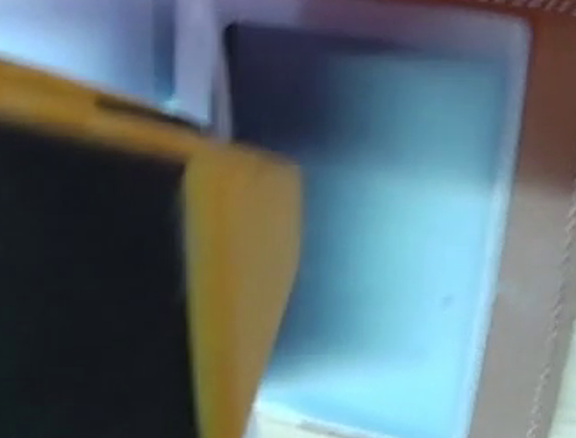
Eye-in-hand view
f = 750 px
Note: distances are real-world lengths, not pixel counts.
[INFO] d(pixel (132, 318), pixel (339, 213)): 3 inches
